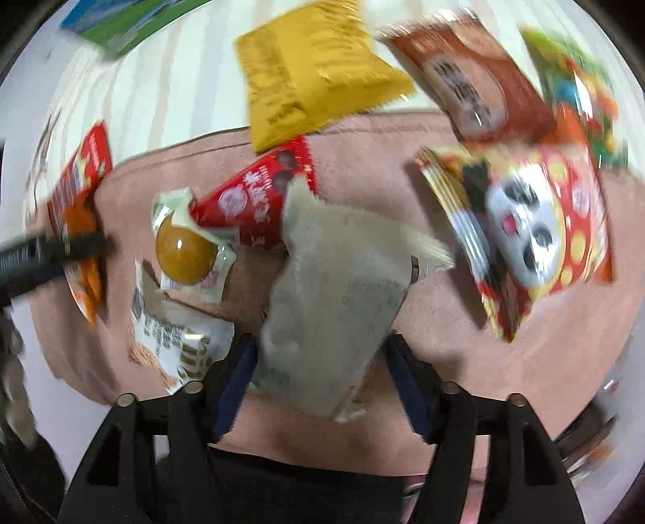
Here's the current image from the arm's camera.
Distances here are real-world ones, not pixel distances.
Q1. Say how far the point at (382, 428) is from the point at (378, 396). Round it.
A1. ~2 centimeters

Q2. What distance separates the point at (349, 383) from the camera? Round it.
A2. ~9 centimeters

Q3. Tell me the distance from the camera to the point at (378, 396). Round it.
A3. ~10 centimeters

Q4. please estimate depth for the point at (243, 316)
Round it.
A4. ~10 centimeters

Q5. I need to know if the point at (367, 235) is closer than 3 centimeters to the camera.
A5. No

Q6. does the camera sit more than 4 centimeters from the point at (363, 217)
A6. Yes

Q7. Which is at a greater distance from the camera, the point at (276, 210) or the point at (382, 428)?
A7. The point at (382, 428)

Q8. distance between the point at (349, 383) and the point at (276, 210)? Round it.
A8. ~7 centimeters

